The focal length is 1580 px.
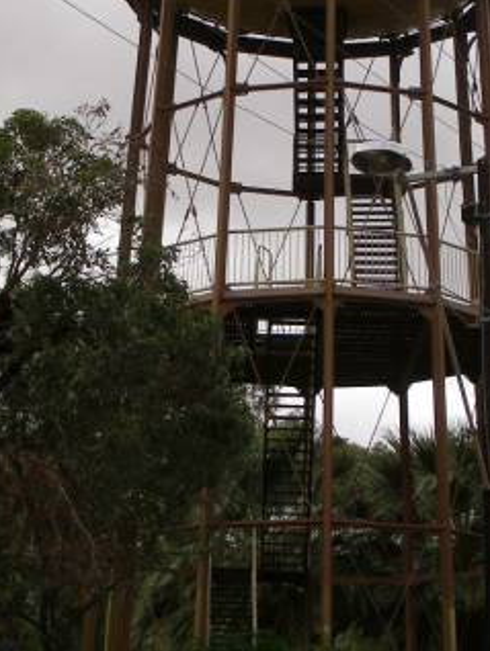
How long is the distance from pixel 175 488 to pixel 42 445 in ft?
5.97

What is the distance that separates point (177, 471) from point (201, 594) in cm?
485

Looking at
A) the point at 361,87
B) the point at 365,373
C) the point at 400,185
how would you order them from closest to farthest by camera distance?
the point at 400,185, the point at 361,87, the point at 365,373

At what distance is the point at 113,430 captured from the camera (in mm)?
14441

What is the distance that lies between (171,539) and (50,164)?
631cm

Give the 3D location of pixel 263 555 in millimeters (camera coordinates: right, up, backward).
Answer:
(273, -3386, -23439)

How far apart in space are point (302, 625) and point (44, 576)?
1215cm

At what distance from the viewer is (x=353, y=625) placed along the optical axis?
26.5 metres

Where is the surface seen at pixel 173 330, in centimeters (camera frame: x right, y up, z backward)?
(-69, -5, -1533)

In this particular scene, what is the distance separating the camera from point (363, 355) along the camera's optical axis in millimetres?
23987

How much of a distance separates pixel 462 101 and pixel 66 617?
10049mm

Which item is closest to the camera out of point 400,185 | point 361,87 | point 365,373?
point 400,185

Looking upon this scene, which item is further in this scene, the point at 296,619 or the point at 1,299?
the point at 296,619

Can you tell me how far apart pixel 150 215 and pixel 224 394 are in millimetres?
5943

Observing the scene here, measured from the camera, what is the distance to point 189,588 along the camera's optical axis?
2857 cm

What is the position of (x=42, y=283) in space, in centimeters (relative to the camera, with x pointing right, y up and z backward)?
(-186, 39, -1456)

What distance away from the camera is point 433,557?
28.3m

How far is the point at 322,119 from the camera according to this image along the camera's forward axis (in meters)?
24.5

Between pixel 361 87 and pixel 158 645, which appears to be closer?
pixel 361 87

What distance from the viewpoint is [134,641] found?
3024 cm

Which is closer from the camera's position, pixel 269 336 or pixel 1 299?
pixel 1 299

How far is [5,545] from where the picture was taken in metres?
14.9

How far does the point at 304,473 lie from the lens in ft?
76.1
